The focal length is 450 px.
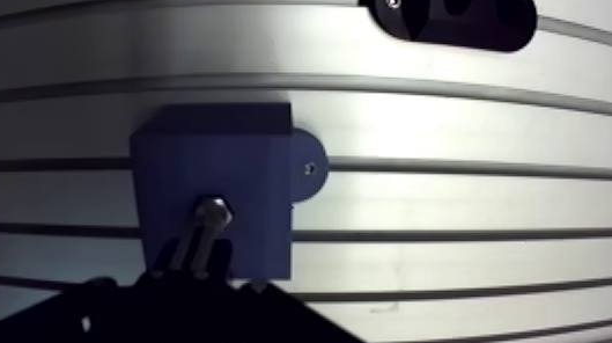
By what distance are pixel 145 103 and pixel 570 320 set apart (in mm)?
386

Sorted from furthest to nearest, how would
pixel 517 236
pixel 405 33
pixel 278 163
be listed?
pixel 517 236, pixel 405 33, pixel 278 163

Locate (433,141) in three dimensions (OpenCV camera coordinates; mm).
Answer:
(79, -19, 268)

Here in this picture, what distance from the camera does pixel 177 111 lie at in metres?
0.233

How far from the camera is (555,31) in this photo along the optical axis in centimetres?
24.8

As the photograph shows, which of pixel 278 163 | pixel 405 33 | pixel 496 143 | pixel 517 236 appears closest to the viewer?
pixel 278 163

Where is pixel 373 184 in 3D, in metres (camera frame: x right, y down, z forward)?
(0.042, 0.008, 0.277)

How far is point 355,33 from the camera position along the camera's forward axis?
0.244 metres

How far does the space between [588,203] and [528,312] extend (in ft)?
0.340

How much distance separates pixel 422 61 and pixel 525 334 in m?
0.252

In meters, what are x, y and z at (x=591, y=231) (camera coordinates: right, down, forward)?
(0.232, 0.044, 0.302)

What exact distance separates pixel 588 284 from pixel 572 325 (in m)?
0.043

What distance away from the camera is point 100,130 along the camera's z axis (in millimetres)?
256

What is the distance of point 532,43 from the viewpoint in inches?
9.77

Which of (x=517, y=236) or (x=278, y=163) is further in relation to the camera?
(x=517, y=236)

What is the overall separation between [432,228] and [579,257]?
14.2 centimetres

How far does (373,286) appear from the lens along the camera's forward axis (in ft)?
0.998

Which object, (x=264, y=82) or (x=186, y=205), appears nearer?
(x=186, y=205)

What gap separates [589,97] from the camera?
0.855 ft

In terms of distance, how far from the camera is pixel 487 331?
327 millimetres

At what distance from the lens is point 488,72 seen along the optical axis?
25.4 cm

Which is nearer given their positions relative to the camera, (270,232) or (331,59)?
(270,232)

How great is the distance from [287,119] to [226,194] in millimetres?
48
